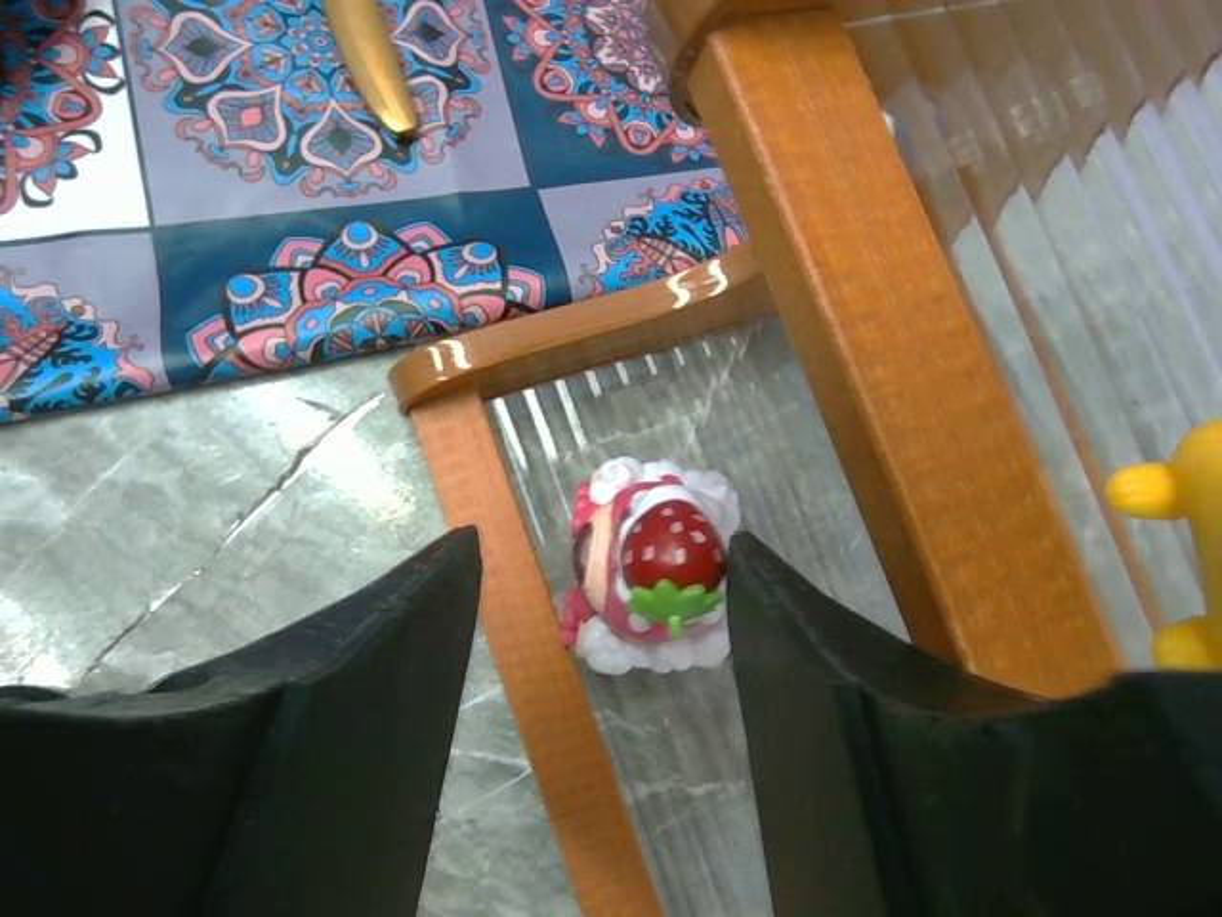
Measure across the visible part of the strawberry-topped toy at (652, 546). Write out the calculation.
Actual span ≈ 4.9 cm
Opposite edges: (642, 667), (660, 461)
Apparent span = √((660 - 642)² + (667 - 461)²) = 207 px
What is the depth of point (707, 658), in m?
0.185
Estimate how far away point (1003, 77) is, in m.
0.104
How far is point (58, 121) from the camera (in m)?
0.219
